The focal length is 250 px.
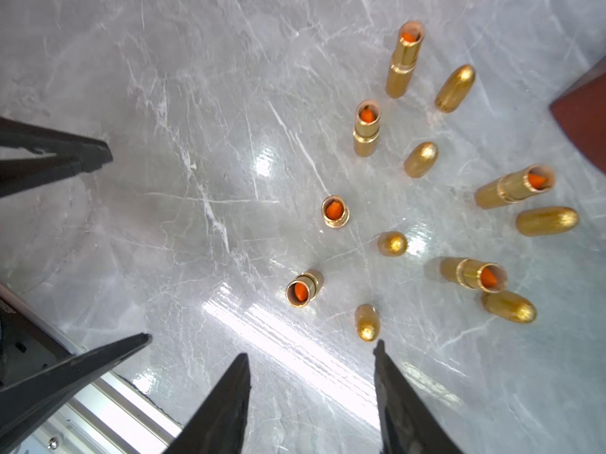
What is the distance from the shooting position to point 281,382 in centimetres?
22.0

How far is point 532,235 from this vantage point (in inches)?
7.27

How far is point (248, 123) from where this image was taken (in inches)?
9.52

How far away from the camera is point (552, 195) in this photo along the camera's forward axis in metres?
0.189

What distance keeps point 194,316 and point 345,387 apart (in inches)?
5.68

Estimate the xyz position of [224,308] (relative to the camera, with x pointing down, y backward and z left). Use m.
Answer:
(0.068, -0.234, 0.070)

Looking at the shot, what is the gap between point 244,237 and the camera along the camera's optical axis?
0.235m

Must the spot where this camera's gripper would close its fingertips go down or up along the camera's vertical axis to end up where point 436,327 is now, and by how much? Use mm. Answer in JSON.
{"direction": "down", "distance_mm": 25}

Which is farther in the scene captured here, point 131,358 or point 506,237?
point 131,358

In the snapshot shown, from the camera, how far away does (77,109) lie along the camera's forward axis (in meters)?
0.281

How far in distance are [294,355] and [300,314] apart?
3.2 cm

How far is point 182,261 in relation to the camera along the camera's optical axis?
24.5cm

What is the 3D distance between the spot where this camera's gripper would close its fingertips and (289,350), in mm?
134

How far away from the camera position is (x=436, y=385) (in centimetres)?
19.6

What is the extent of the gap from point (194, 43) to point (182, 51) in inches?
0.58

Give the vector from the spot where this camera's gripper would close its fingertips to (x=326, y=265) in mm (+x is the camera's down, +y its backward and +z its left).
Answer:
(-19, -123, -16)

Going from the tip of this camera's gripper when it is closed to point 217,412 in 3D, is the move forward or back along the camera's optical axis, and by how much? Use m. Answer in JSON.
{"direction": "back", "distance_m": 0.026}

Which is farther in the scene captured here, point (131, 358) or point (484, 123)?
point (131, 358)

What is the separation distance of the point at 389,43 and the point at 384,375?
0.247 metres

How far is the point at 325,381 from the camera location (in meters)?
0.213

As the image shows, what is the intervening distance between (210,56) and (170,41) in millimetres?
50

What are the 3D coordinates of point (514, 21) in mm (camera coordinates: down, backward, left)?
(-161, -203, -178)

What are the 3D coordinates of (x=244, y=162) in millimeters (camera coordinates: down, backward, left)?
(-56, -240, 54)

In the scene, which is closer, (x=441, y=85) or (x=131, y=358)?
(x=441, y=85)

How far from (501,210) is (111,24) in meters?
0.423
